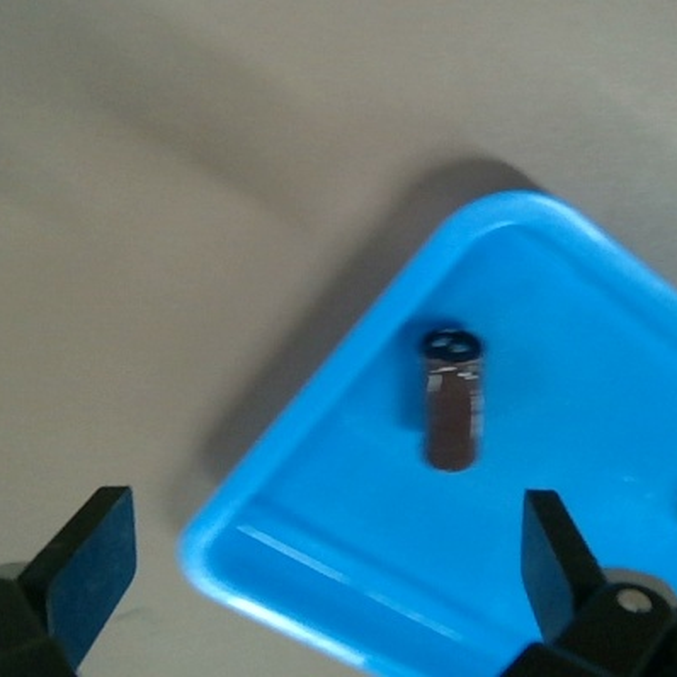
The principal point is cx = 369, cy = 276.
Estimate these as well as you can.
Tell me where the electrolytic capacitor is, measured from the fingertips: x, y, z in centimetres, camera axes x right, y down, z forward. (4.7, -2.9, 12.3)
